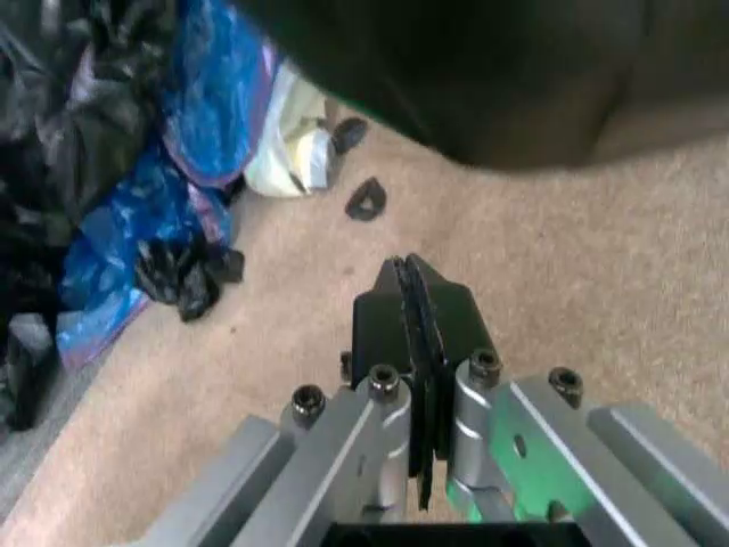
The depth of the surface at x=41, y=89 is 18.4 inches.
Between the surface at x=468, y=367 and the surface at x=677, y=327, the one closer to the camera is the surface at x=468, y=367.
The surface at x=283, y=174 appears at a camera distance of 22.1 inches.
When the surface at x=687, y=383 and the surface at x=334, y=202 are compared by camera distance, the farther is the surface at x=334, y=202.
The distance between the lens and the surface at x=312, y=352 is 17.7 inches.
